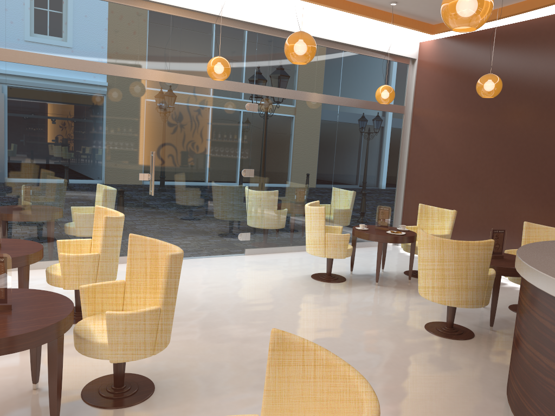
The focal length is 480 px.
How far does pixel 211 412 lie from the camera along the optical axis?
3088 millimetres

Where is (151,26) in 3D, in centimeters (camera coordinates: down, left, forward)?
(-241, 167, 636)

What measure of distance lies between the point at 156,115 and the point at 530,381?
5.37 meters

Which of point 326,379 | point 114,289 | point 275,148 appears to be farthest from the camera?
point 275,148

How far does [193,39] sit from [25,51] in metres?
2.13

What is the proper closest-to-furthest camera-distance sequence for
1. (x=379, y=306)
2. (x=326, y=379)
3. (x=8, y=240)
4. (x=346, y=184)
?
(x=326, y=379) → (x=8, y=240) → (x=379, y=306) → (x=346, y=184)

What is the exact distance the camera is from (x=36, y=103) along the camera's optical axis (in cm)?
579

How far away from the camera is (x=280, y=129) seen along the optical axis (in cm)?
761

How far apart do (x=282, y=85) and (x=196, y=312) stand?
408 centimetres

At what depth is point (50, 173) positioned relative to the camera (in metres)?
5.98

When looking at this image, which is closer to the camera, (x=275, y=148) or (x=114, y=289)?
(x=114, y=289)

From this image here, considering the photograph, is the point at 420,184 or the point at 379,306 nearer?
the point at 379,306

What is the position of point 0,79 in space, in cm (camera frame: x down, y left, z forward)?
(-148, 321, 557)

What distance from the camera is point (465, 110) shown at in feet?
26.1

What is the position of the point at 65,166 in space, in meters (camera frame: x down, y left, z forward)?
(-0.53, 2.67, 6.06)

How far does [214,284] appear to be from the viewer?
5.90 meters

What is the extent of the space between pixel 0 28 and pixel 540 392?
6256mm

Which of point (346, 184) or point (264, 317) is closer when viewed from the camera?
point (264, 317)

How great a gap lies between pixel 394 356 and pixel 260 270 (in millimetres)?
2918

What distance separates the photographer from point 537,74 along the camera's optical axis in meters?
6.85

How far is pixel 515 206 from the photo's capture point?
7.16 m

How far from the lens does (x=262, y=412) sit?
1841 mm

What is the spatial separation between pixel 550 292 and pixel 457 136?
19.3 ft
